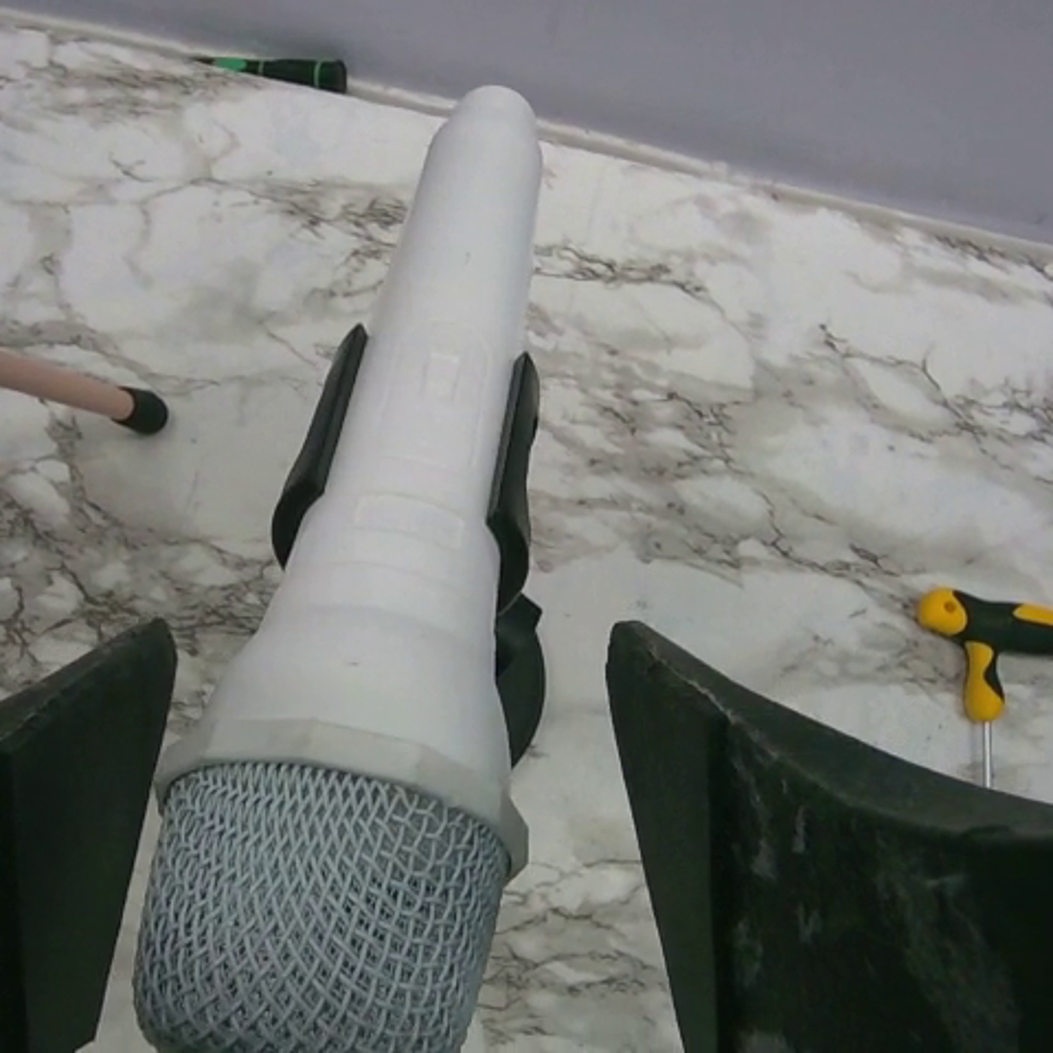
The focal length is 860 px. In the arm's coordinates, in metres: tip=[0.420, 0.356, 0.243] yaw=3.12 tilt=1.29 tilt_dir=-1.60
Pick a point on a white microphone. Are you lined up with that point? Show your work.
White microphone: pixel (341, 839)
Spot straight below the gripper: (385, 645)
Error right in the image ≈ -0.003 m
Error up in the image ≈ -0.035 m
Image right, in the arm's axes = (cos(yaw), sin(yaw)) = (cos(3.12), sin(3.12)) = (-1.000, 0.022)
Image up, in the arm's axes = (-sin(yaw), cos(yaw)) = (-0.022, -1.000)
Move = error right * image right + error up * image up = -0.003 * (-1.000, 0.022) + (-0.035) * (-0.022, -1.000) = (0.004, 0.035) m
Target = tip + move = (0.420, 0.356) + (0.004, 0.035) = (0.424, 0.391) m
Length of the move = sqrt(0.004^2 + 0.035^2) = 0.035 m
Lined up (within 0.02 m)? 0.035 >= 0.02, so no
